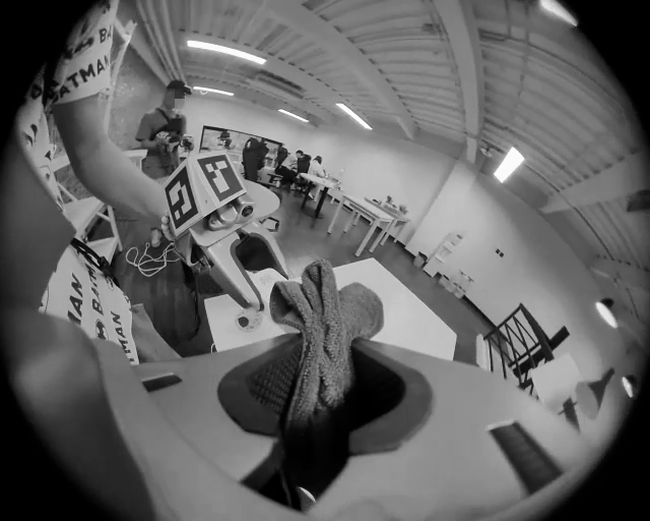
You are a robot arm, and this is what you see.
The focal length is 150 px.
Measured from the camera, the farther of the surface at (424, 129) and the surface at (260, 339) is the surface at (424, 129).
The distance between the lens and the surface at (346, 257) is 2.4 m.
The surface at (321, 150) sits 4.9 m from the camera.
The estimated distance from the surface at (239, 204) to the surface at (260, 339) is 0.3 m.
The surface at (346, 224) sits 3.6 m from the camera.
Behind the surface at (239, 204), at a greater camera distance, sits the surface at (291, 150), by 5.0 m.
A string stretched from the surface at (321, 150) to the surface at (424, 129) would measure 3.5 m.
